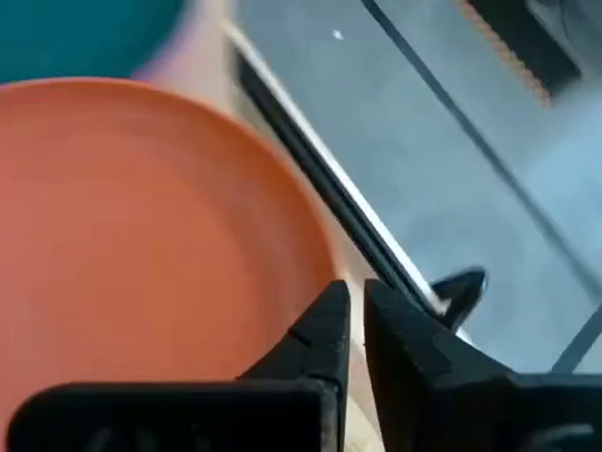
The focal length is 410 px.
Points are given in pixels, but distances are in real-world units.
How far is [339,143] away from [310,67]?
344 mm

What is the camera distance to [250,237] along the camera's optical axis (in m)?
0.208

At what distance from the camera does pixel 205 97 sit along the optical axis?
26.0cm

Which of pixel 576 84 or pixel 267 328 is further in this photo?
pixel 576 84

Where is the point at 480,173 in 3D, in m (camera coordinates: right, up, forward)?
(0.734, 0.212, 1.620)

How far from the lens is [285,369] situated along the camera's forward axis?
6.0 cm

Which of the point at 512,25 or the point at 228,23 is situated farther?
the point at 512,25

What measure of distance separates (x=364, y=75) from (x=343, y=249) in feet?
4.469

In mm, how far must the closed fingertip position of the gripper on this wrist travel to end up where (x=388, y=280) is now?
312

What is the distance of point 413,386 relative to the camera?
0.064 metres

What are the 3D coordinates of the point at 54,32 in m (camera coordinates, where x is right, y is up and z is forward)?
(-0.140, 0.110, 0.235)

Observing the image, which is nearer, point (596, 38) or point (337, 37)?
point (337, 37)

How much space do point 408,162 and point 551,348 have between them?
859 mm

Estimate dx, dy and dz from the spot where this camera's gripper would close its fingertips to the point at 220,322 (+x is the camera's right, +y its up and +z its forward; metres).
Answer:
(-0.053, -0.027, 0.084)

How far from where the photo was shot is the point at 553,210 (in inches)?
65.95

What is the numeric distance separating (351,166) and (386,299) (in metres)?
1.367

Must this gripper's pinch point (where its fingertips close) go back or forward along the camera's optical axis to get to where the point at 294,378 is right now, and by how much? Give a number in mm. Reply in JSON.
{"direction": "back", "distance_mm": 51}

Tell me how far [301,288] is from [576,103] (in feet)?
7.645

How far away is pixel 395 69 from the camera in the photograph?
1676mm

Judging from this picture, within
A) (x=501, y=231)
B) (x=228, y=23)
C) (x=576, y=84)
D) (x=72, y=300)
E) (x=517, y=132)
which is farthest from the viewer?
(x=576, y=84)

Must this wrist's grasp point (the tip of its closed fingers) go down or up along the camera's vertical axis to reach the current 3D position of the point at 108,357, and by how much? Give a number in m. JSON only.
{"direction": "down", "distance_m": 0.038}

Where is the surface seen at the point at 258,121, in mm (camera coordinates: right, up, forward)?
(-45, 114, 443)

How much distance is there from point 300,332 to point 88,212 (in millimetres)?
155

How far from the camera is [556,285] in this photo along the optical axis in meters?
1.548

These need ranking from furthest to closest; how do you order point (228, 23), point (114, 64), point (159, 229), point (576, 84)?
point (576, 84)
point (228, 23)
point (114, 64)
point (159, 229)

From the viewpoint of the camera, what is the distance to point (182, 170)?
0.687 ft

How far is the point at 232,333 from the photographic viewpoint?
19.3 centimetres
